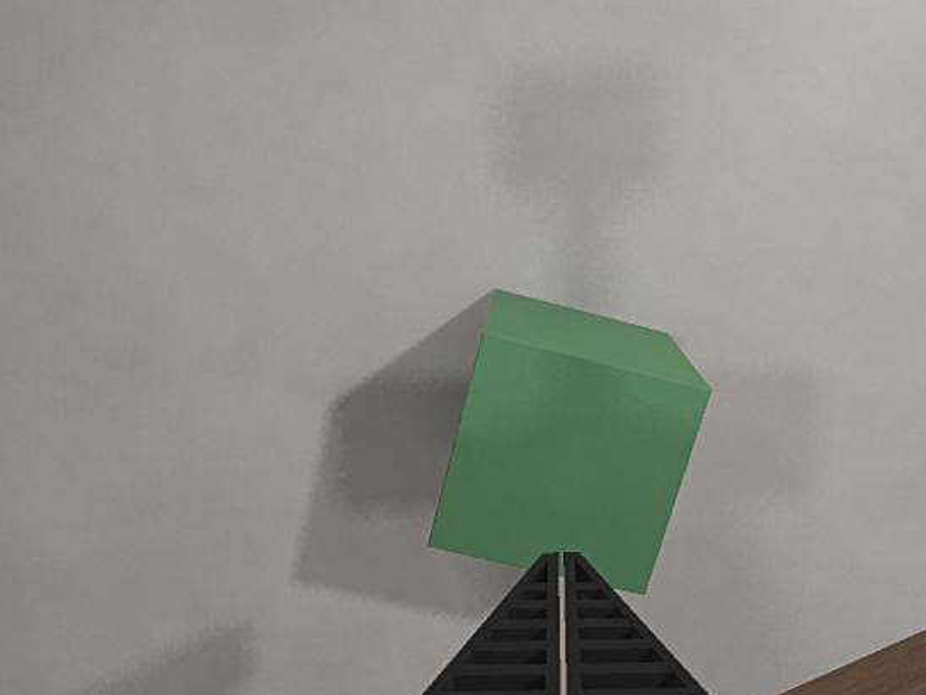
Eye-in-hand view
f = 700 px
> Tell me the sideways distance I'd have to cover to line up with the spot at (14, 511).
For the spot at (14, 511): 0.195 meters to the left.
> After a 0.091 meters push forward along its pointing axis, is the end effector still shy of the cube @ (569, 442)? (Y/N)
N
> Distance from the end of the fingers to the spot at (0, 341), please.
Around 0.219 meters to the spot at (0, 341).
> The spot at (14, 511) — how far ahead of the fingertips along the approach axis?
That'd be 0.106 meters.
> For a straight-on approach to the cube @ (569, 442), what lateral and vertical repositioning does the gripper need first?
Roughly 0.003 meters to the right and 0.007 meters up.
